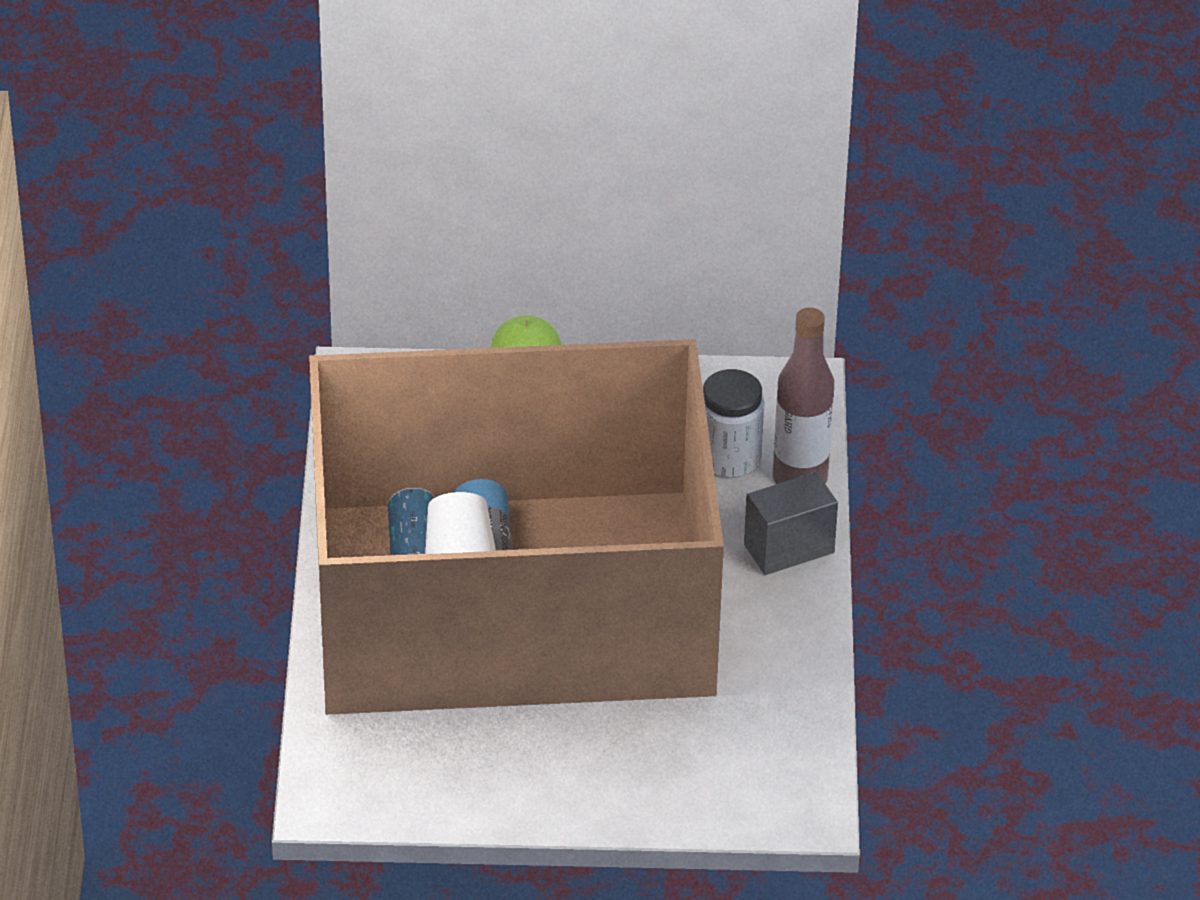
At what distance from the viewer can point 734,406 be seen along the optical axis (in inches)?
189.80

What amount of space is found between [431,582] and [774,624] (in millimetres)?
417

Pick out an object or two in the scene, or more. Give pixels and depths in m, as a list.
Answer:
- jar [734,421]: 4.831 m
- block [790,523]: 4.750 m

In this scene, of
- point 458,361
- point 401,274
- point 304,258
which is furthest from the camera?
point 304,258

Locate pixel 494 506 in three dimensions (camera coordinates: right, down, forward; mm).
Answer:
(-110, 59, 4773)

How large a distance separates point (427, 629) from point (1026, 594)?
1.62 metres

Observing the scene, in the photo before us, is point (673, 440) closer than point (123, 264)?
Yes

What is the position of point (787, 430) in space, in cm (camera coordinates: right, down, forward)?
(19.8, -2.1, 481.8)

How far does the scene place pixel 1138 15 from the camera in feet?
22.55

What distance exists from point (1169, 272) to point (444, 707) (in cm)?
212.1

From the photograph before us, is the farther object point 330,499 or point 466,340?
point 466,340

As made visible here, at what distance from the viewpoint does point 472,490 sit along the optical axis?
478.7 cm

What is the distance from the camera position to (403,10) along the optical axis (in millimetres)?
5111

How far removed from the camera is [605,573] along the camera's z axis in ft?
14.85

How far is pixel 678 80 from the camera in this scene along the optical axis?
203.77 inches

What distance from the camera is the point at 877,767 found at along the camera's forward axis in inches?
228.05

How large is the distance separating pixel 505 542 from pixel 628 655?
214mm

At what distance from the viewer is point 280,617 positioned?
5.96 metres
